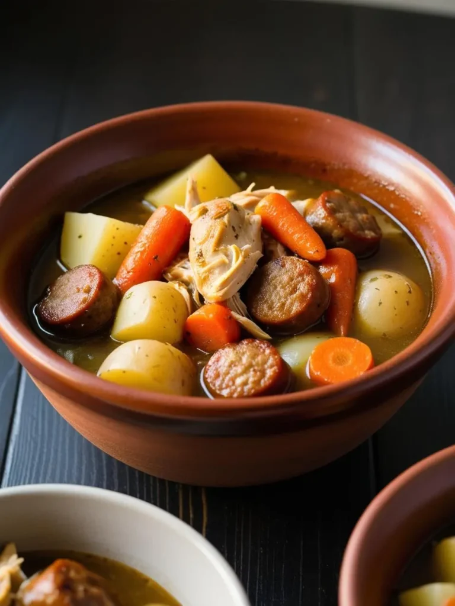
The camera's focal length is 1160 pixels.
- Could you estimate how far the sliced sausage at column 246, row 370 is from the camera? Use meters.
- 0.43 m
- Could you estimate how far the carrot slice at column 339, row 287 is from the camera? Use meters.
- 0.48 m
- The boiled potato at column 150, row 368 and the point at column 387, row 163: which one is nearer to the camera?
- The boiled potato at column 150, row 368
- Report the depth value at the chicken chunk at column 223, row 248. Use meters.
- 0.47 m
